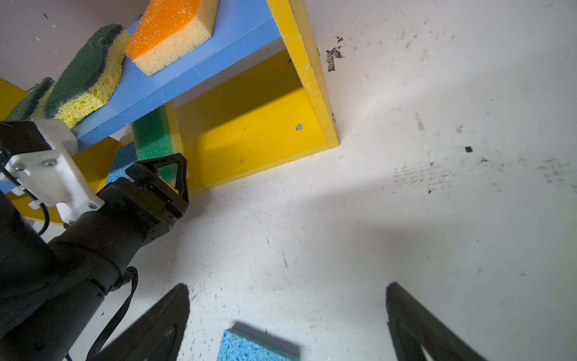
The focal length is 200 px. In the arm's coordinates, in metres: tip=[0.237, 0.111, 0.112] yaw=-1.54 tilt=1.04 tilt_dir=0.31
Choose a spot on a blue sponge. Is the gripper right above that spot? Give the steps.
Blue sponge: pixel (241, 347)
Going straight down, the gripper lands at: (336, 294)
Error right in the picture ≈ -0.086 m
Error up in the picture ≈ -0.039 m
Picture right, in the arm's axes = (cos(yaw), sin(yaw)) = (cos(-1.54), sin(-1.54)) = (0.031, -1.000)
Picture up, in the arm's axes = (-sin(yaw), cos(yaw)) = (1.000, 0.031)
Move = error right × picture right + error up × picture up = -0.086 × (0.031, -1.000) + (-0.039) × (1.000, 0.031) = (-0.042, 0.085) m
New position = tip + move = (0.237, 0.111) + (-0.042, 0.085) = (0.195, 0.196) m
Length of the move = √((-0.042)² + 0.085²) = 0.095 m
Lined up (within 0.02 m)? 0.095 ≥ 0.02, so no
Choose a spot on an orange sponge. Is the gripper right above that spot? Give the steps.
Orange sponge: pixel (175, 26)
Going straight down, the gripper lands at: (336, 294)
Error right in the picture ≈ -0.059 m
Error up in the picture ≈ 0.156 m
Picture right, in the arm's axes = (cos(yaw), sin(yaw)) = (cos(-1.54), sin(-1.54)) = (0.031, -1.000)
Picture up, in the arm's axes = (-sin(yaw), cos(yaw)) = (1.000, 0.031)
Move = error right × picture right + error up × picture up = -0.059 × (0.031, -1.000) + 0.156 × (1.000, 0.031) = (0.154, 0.064) m
New position = tip + move = (0.237, 0.111) + (0.154, 0.064) = (0.391, 0.175) m
Length of the move = √(0.154² + 0.064²) = 0.167 m
Lined up (within 0.02 m)? 0.167 ≥ 0.02, so no
